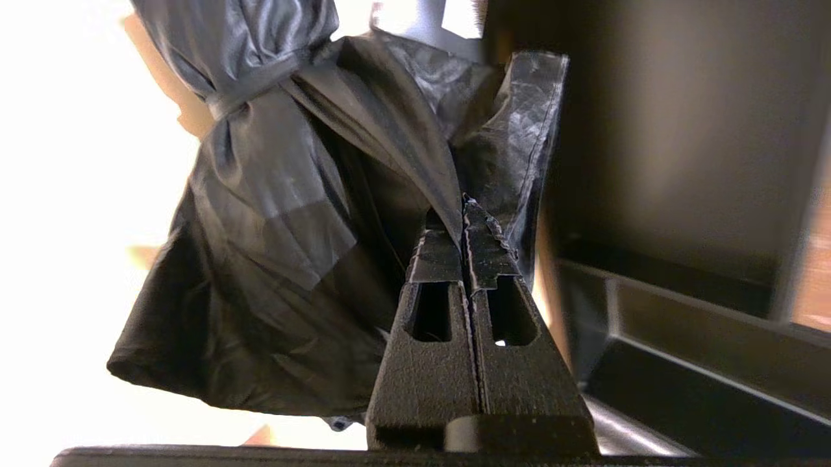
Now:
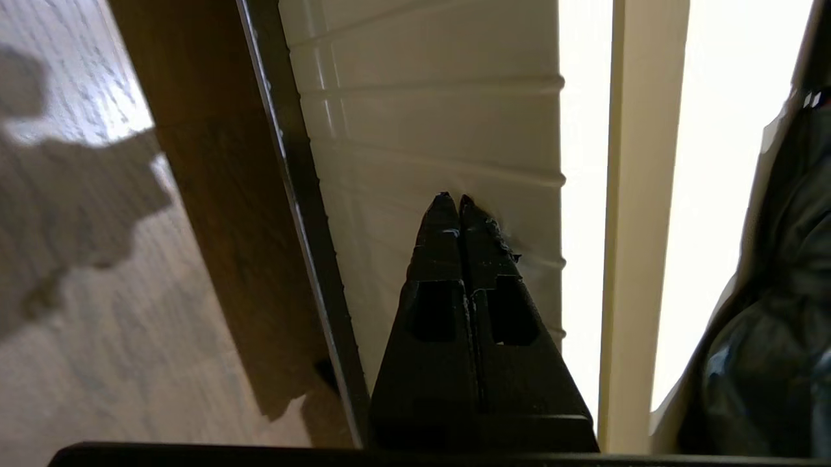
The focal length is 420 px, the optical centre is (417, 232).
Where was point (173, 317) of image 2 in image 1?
out of view
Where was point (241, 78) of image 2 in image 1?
out of view
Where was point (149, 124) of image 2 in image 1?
out of view
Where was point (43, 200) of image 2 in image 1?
out of view
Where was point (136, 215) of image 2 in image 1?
out of view
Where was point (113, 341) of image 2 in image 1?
out of view
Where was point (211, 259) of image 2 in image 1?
out of view
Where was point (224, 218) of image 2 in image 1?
out of view
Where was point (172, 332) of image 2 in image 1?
out of view
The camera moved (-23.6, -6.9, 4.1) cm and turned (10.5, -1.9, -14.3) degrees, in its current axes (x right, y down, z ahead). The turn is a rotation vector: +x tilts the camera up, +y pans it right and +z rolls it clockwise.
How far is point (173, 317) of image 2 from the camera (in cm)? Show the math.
In image 1: out of view, so can't triangulate
Depth ≈ 44.2 cm
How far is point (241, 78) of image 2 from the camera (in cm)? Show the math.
In image 1: out of view, so can't triangulate
Depth ≈ 43.2 cm
